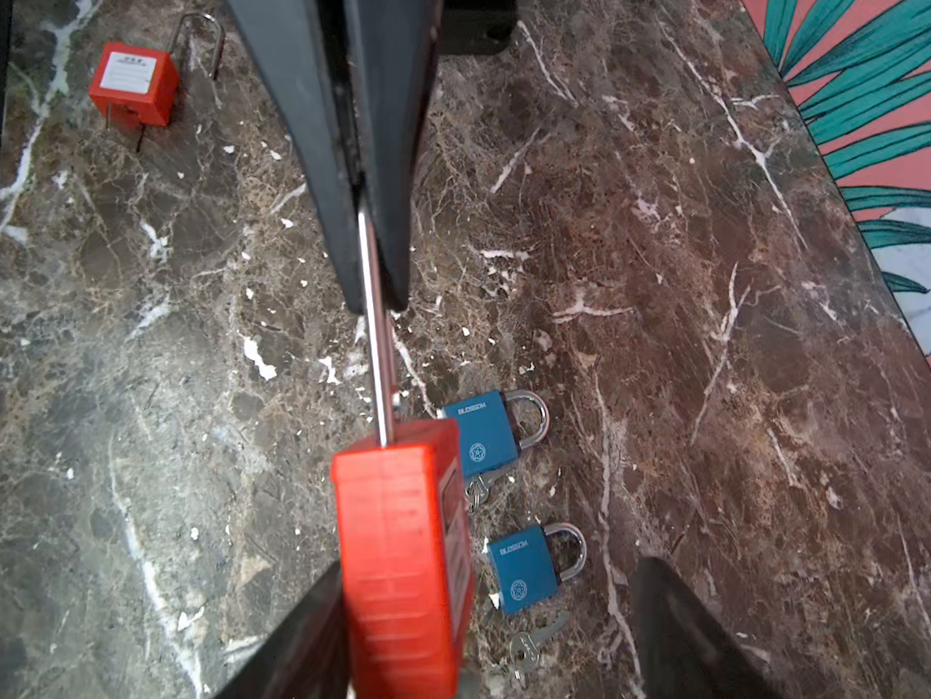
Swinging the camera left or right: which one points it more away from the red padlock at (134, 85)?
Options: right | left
right
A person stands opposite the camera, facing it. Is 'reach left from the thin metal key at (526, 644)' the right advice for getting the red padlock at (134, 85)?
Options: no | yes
no
